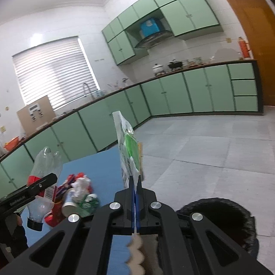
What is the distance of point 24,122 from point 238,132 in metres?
2.73

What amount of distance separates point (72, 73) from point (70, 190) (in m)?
2.45

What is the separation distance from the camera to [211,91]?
1.67 m

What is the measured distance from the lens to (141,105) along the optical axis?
2.54 meters

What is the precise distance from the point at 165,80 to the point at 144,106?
708 millimetres

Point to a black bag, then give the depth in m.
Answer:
(221, 214), 0.377 m

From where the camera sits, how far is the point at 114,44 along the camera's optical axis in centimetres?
241.2

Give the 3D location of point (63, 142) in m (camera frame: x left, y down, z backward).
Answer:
(0.990, 0.060, -1.581)

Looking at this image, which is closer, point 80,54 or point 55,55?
point 55,55

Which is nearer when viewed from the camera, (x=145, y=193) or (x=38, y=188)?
(x=145, y=193)

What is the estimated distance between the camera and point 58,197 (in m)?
0.32

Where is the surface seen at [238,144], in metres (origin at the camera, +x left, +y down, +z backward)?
(-0.996, 0.052, -1.025)

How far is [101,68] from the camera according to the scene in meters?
2.49

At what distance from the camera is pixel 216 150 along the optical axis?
1.10 metres

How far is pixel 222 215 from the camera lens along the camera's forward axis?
0.37 meters

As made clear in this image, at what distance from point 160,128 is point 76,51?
2.25 meters

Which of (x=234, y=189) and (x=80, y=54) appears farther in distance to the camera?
(x=80, y=54)

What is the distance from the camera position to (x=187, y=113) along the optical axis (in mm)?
2156
